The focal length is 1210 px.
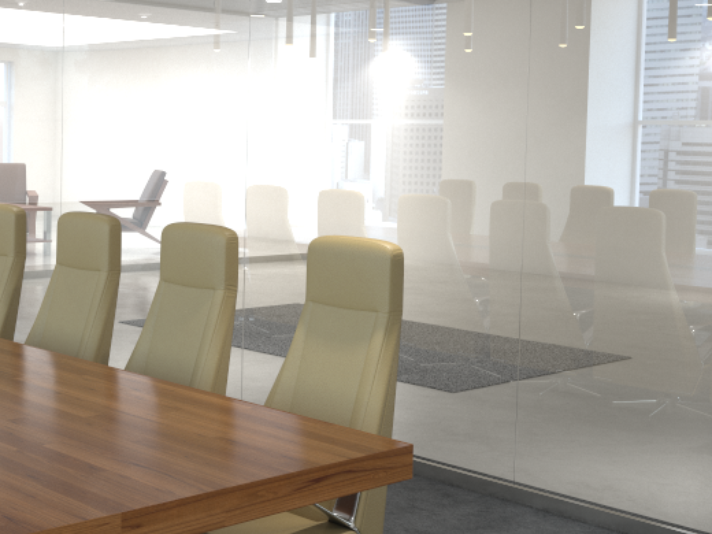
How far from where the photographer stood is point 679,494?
559 centimetres

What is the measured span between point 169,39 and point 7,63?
2.00 meters

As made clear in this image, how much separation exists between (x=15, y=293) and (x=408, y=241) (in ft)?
6.81

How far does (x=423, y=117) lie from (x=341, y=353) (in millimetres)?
2255

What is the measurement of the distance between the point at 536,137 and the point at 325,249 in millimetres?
1786

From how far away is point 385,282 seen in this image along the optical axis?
440 cm

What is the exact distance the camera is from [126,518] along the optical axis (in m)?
2.79

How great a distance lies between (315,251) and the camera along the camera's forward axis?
182 inches

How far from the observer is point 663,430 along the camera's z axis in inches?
221

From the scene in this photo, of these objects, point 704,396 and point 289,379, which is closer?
point 289,379

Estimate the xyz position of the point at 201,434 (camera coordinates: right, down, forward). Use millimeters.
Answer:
(-449, 489, 3540)

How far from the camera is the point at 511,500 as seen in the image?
6.18 metres

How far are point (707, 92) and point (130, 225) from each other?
13.6ft

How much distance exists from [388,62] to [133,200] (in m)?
2.39

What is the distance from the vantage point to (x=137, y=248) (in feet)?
26.7

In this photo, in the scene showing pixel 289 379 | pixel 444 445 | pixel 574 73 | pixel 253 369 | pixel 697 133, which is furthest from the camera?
pixel 253 369

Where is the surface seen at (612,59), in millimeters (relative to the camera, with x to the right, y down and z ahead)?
(1164, -949, 5663)

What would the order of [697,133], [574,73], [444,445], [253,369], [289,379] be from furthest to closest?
[253,369] → [444,445] → [574,73] → [697,133] → [289,379]

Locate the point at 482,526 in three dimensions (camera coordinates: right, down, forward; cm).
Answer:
(58, 119, 576)

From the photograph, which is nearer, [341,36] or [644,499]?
[644,499]

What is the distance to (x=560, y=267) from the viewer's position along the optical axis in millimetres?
5918

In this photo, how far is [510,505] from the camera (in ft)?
20.1

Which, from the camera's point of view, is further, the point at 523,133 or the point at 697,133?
the point at 523,133
